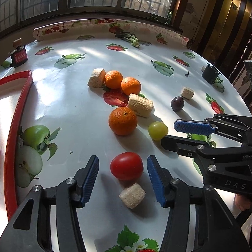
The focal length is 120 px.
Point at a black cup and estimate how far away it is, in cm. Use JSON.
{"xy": [210, 73], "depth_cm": 31.3}
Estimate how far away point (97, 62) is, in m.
0.262
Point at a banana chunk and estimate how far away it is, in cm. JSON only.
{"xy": [132, 195], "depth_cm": 10.0}
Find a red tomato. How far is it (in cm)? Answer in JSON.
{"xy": [126, 166], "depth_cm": 11.1}
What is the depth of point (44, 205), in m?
0.056
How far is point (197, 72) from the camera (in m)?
0.364
